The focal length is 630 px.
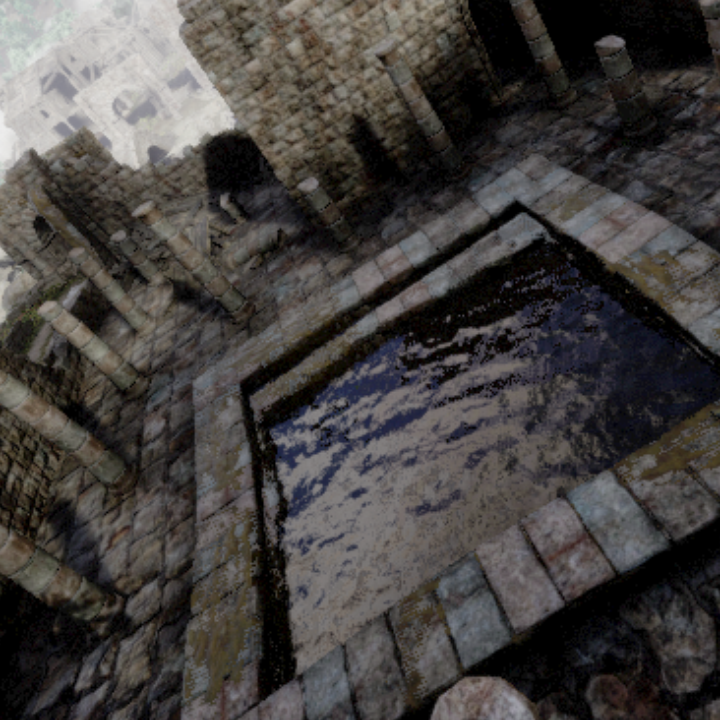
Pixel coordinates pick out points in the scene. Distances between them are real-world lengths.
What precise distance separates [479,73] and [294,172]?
6.28 meters

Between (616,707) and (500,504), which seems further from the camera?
(500,504)

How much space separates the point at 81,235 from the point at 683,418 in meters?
24.5

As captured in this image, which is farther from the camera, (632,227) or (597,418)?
(632,227)

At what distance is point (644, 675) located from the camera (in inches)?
262

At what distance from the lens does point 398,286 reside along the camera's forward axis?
1417 centimetres

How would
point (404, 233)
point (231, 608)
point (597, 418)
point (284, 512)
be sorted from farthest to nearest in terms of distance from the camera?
point (404, 233) → point (284, 512) → point (231, 608) → point (597, 418)

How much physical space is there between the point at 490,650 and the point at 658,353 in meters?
4.92

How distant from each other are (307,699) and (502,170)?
1195 centimetres

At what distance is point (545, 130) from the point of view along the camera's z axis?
15312mm

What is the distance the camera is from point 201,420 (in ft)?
47.1

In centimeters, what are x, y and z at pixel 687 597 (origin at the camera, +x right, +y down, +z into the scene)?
(348, 245, 686)

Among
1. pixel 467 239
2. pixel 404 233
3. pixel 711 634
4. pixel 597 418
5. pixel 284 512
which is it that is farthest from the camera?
pixel 404 233

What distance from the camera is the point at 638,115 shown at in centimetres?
1248

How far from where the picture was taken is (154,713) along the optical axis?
10270mm

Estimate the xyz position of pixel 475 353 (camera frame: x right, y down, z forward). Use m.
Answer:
(2.17, -0.19, 11.74)

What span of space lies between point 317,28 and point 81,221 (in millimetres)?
15261

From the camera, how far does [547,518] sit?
800 centimetres

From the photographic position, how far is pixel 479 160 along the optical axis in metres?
16.4

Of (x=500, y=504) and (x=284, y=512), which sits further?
(x=284, y=512)

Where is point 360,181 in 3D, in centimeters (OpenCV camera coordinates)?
(5, -555, 1882)

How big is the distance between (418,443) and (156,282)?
618 inches

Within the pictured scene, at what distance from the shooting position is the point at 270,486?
501 inches
